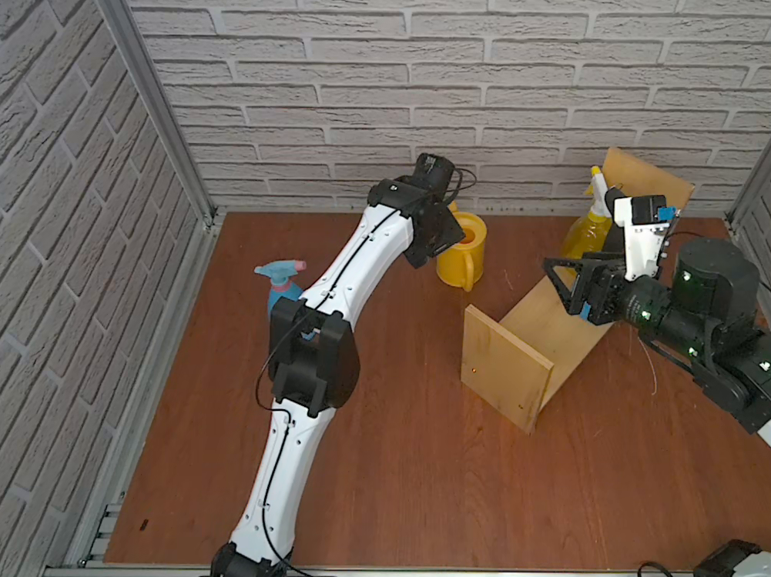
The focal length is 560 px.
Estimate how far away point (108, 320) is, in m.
0.919
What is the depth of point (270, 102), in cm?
105.8
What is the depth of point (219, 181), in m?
1.214
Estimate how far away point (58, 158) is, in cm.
78.6
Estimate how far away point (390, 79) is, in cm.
102.1
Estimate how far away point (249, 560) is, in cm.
65.4
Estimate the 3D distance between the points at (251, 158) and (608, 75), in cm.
72.3
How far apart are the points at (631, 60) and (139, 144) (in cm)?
89.4
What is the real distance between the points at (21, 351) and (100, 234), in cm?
22.9
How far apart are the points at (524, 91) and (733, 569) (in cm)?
80.8
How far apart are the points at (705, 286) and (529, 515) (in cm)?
50.0
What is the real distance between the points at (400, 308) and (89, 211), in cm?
53.0
